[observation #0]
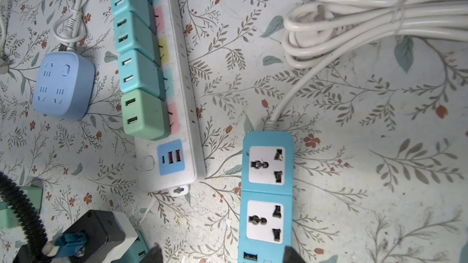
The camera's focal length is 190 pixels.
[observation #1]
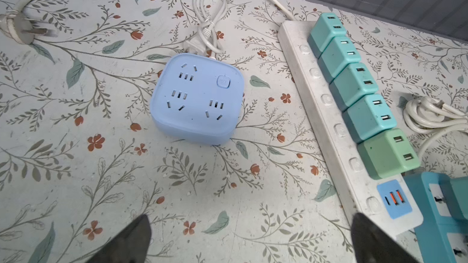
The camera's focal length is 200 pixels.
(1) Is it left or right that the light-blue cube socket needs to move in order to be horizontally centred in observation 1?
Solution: left
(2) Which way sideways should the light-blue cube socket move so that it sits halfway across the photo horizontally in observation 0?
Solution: right
